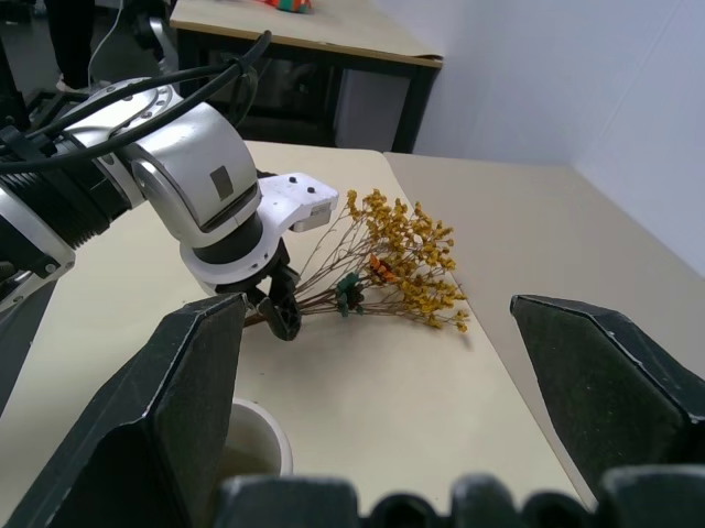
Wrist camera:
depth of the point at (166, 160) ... 21.4 cm
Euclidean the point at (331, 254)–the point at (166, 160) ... 28.2 cm
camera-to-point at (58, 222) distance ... 22.1 cm
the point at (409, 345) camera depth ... 41.7 cm
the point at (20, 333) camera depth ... 34.2 cm
